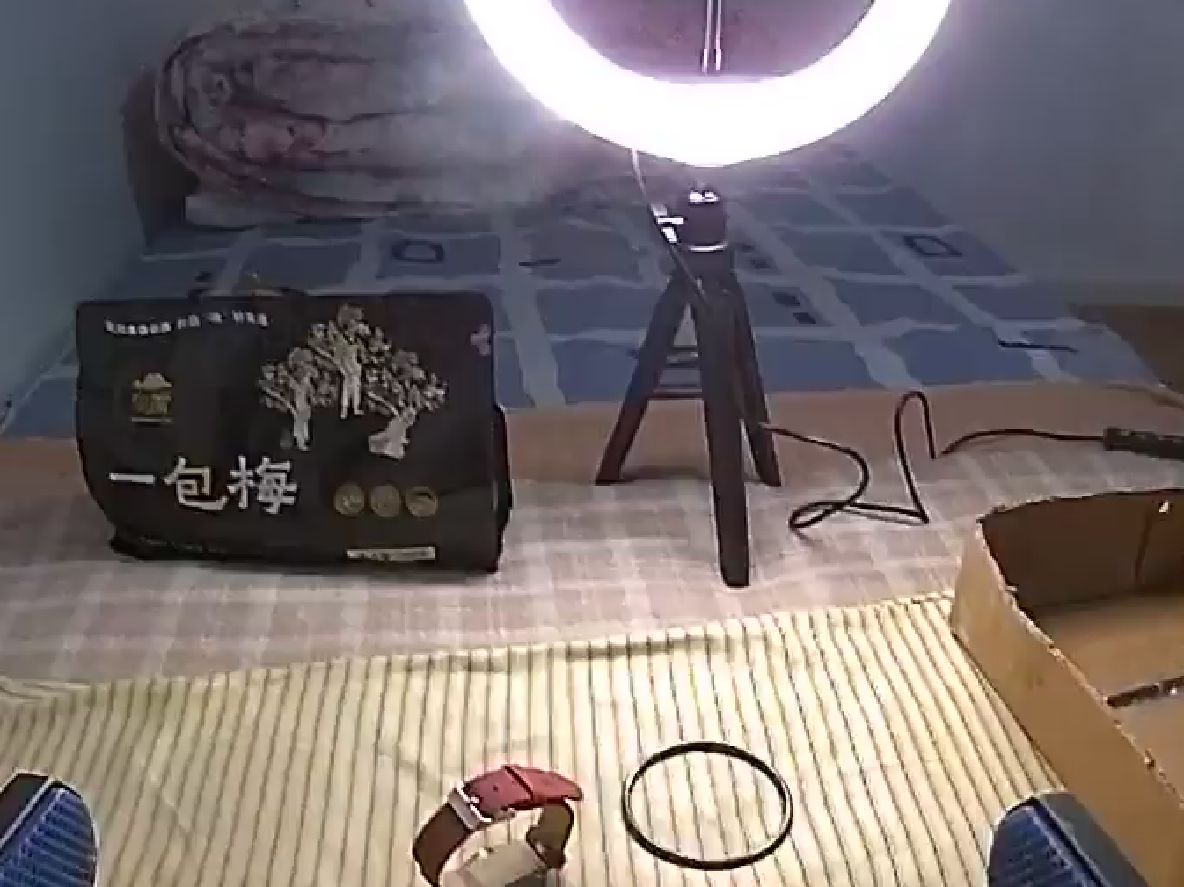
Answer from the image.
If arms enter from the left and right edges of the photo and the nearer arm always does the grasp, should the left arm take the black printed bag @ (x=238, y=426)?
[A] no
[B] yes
B
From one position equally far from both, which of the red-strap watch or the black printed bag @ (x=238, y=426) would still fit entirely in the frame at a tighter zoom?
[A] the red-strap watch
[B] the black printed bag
A
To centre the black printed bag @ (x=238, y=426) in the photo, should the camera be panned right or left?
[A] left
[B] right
A
